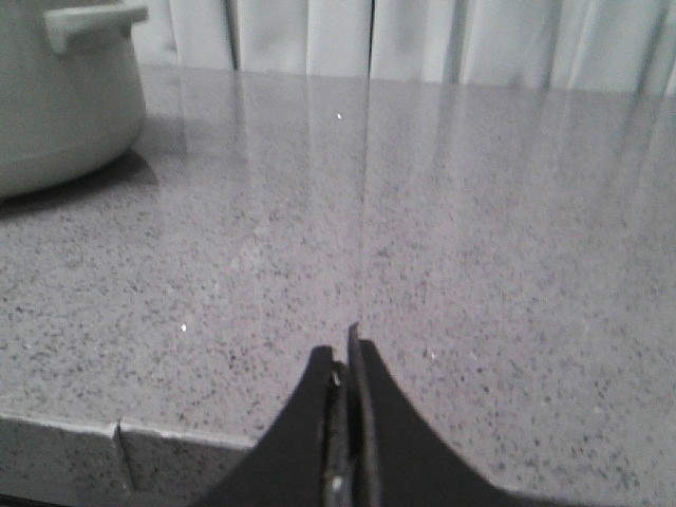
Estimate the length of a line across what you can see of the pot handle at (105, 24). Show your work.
Real size ~ 5.9 cm
Opposite edges: (47, 33), (144, 19)
Size in pixels = sqrt((144 - 47)**2 + (33 - 19)**2) = 98 px
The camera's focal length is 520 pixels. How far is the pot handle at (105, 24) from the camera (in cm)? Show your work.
Depth = focal length * real size / size in pixels = 520 * 5.9 / 98 = 31.3 cm
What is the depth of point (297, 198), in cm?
37.6
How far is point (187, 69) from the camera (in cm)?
76.3
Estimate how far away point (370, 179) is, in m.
0.411
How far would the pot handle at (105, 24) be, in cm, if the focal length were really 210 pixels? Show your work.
Depth = focal length * real size / size in pixels = 210 * 5.9 / 98 = 12.6 cm
